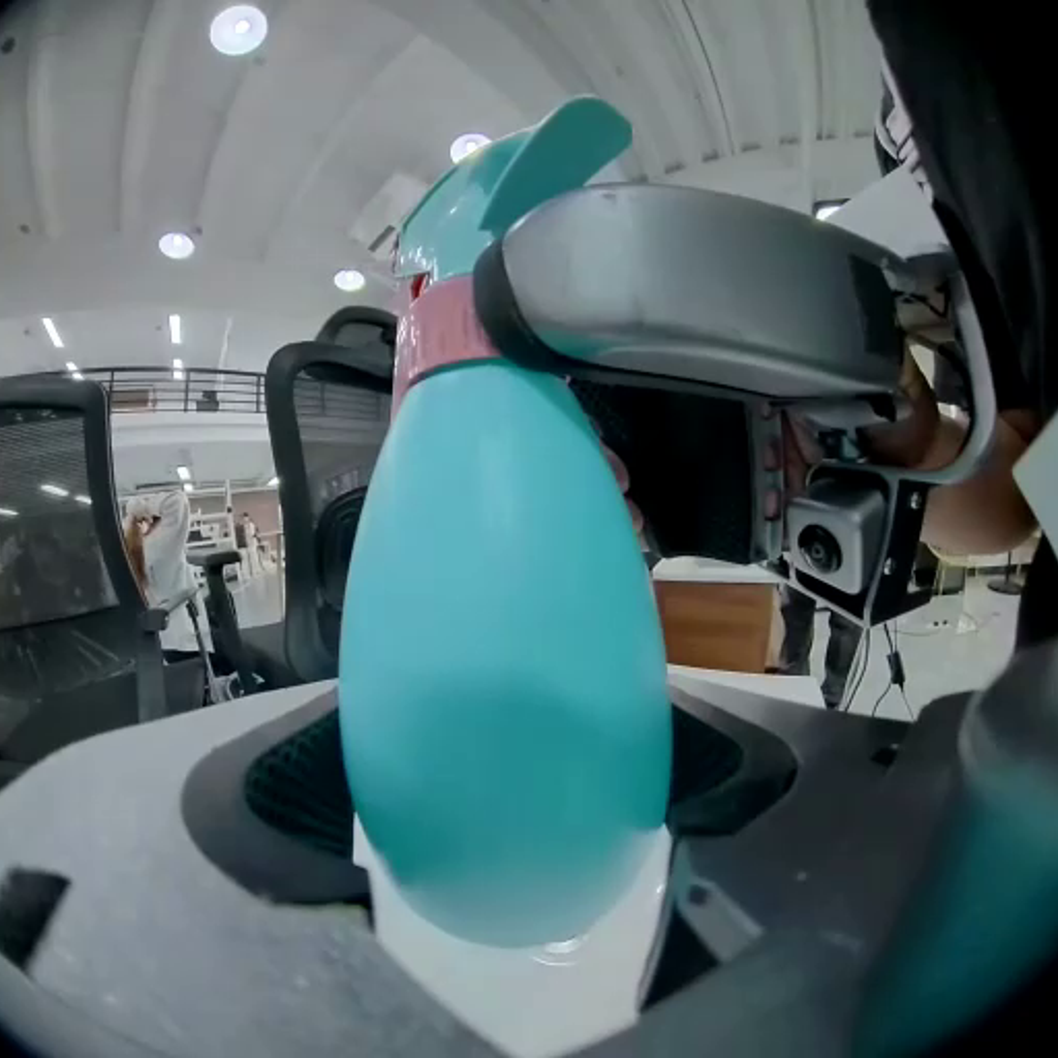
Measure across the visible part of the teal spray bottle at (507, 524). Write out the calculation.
Real size ≈ 6.9 cm
Opposite edges: (359, 534), (629, 516)
Size in pixels = sqrt((629 - 359)^2 + (534 - 516)^2) = 271 px
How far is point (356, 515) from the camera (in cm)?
58.4
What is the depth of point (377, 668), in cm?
6.6
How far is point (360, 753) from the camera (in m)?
0.066
